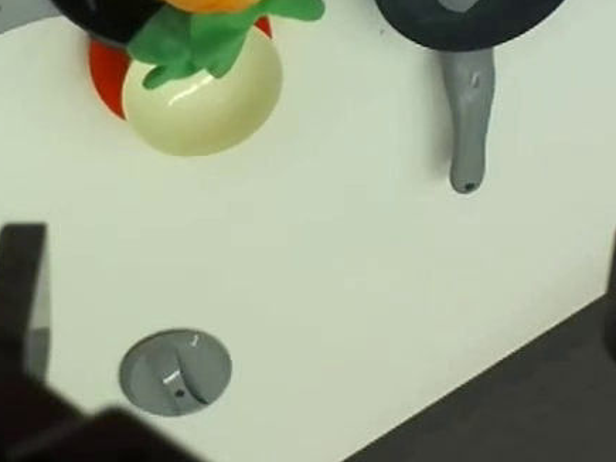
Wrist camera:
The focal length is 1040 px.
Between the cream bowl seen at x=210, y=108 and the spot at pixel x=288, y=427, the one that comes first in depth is the cream bowl seen at x=210, y=108.
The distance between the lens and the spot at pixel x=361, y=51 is 57 cm.
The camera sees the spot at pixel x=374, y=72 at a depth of 58 cm.
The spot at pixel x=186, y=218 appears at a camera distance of 60 cm.
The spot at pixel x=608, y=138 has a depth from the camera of 65 cm.
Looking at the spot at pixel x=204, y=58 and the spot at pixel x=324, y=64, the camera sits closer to the spot at pixel x=204, y=58.
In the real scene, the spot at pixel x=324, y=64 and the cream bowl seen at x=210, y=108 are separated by 8 cm, point to point.
